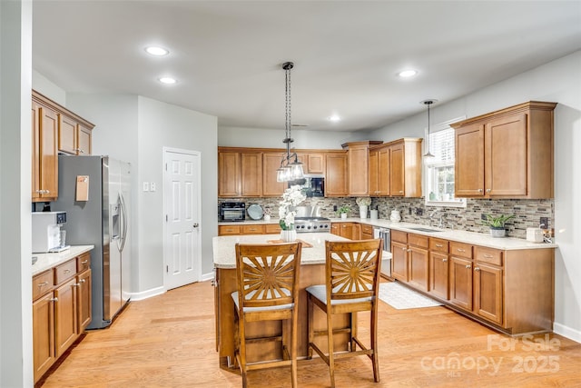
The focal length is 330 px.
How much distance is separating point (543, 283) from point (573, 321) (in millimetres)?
390

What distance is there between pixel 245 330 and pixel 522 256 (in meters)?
2.72

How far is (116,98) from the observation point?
14.4ft

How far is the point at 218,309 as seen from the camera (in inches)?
107

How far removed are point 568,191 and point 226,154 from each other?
193 inches

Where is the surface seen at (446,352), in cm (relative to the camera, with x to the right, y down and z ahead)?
(137, 139, 293)

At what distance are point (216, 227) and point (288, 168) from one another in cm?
269

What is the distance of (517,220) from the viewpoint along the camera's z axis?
3.72 m

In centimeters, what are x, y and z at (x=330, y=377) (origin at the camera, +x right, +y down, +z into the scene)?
(29, 132, 239)

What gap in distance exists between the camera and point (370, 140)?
7070 mm

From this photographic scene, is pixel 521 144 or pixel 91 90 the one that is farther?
pixel 91 90

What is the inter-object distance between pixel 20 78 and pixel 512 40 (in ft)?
11.5

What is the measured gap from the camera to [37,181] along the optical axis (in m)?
2.81

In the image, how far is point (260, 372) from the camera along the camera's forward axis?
265cm

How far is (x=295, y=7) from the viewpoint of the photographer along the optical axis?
232cm

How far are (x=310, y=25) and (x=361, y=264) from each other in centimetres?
185

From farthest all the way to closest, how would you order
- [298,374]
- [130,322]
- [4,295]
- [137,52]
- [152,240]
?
[152,240] > [130,322] > [137,52] > [298,374] > [4,295]

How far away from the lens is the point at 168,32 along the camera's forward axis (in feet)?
8.78

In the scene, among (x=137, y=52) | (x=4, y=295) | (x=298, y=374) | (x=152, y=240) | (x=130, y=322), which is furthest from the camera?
(x=152, y=240)

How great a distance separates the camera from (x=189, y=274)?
5.16 metres

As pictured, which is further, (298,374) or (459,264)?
(459,264)

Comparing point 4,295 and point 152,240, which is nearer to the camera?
point 4,295

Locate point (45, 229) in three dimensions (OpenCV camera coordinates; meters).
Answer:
(-2.10, 0.30, 2.86)
